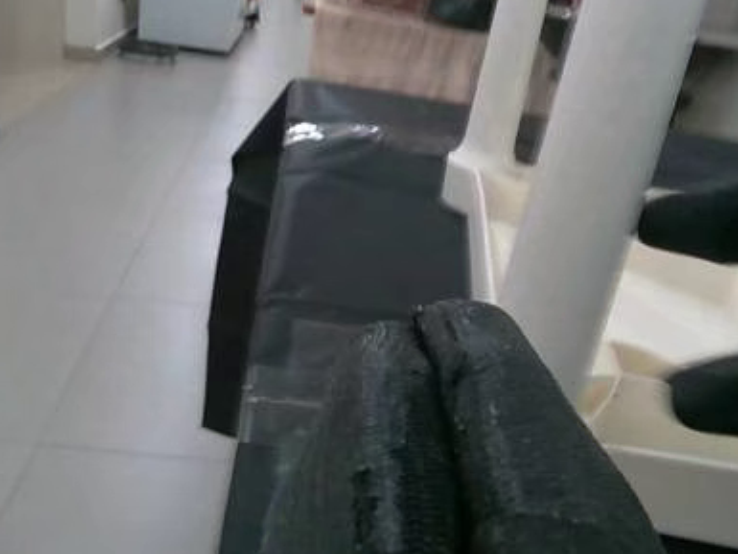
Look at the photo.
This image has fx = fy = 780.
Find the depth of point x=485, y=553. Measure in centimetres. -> 6.3 centimetres
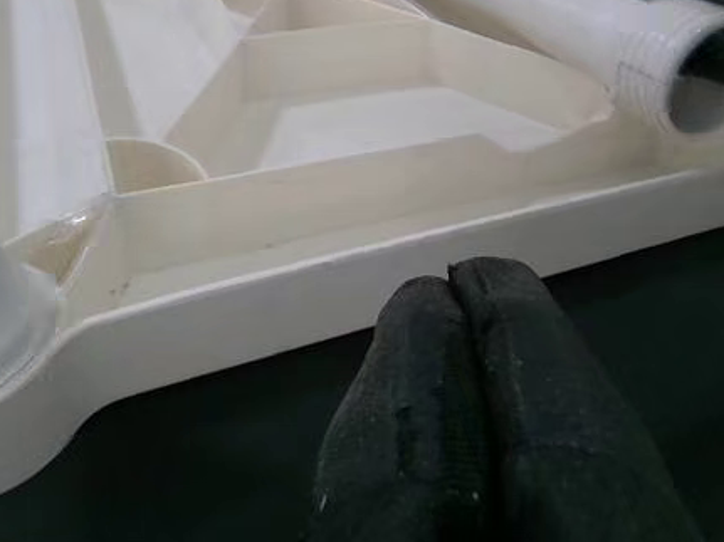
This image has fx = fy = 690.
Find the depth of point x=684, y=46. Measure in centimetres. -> 23.6 centimetres
